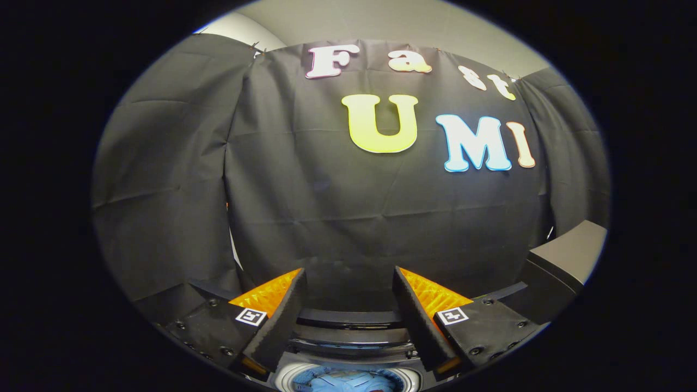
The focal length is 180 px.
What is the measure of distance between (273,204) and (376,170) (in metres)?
0.41

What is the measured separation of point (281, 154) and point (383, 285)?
2.419 feet

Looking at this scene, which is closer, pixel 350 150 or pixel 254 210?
pixel 254 210

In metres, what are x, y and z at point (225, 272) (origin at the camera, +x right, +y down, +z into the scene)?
(-0.469, 0.290, 0.476)

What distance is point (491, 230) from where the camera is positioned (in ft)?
2.10

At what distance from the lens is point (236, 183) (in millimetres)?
543

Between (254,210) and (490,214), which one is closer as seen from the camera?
(254,210)

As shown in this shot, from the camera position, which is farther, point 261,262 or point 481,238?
point 481,238

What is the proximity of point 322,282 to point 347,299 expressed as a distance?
15.5 cm

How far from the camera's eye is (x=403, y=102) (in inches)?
25.06

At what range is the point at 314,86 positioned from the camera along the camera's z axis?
2.029ft

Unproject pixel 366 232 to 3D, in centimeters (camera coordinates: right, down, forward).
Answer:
(4.7, 12.7, 67.1)

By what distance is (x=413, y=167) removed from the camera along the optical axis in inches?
26.23

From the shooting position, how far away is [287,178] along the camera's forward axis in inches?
24.20

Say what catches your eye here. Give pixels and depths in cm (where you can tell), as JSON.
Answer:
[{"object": "washing machine", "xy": [351, 348]}, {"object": "lid", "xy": [348, 317]}, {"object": "dark grey flat-topped block", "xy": [572, 253]}, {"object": "black cloth wall", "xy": [381, 218], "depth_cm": 67.2}]

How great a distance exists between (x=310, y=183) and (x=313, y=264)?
14.13 inches

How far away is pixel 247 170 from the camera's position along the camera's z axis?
22.09 inches

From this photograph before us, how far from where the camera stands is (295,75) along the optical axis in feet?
1.96
